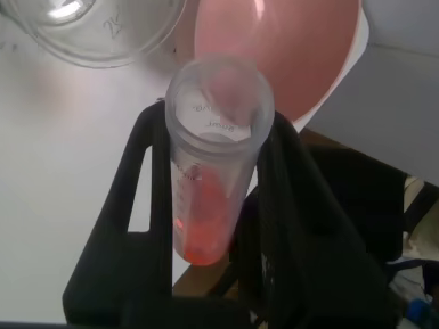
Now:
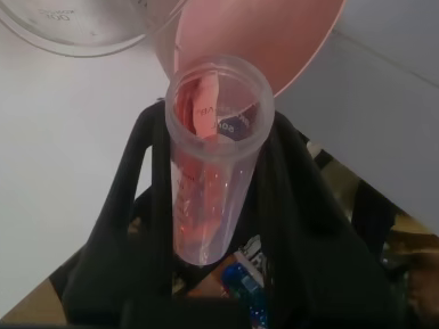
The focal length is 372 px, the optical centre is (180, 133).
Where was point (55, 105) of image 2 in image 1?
[118, 146]
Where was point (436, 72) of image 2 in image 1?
out of view
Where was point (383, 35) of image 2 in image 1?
[428, 34]
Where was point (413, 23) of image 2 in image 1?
out of view
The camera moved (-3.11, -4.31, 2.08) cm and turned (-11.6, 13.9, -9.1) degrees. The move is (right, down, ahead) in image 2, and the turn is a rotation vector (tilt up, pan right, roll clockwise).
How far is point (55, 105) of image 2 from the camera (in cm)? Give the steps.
Same point in image 1: (118, 146)
Lens distortion: small
With the camera's turn undone = (118, 146) rotated by (11.6, -13.9, 9.1) degrees = (22, 49)
Shift in y = 49 - 105 = -56 px
Pixels from centre = 49 - 133 = -84 px
Depth = (focal length * move down - pixels from centre * move ahead) / shift = (372 * (-4.31) - (-84) * 2.08) / (-56) = (-1603.32 - (-174.72)) / (-56) = -1428.6 / (-56) = 25.5 cm
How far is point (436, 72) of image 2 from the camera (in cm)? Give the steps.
Same point in image 1: out of view, so can't triangulate
Estimated depth: about 35.0 cm
